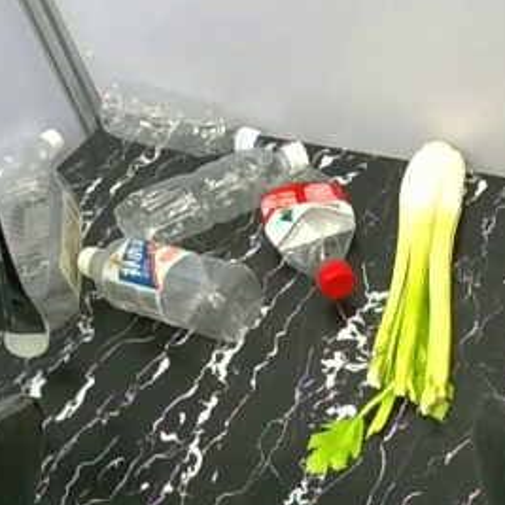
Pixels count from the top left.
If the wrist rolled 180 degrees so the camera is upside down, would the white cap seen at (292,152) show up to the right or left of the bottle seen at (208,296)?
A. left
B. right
A
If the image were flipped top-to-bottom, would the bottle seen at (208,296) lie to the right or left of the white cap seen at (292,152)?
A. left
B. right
A
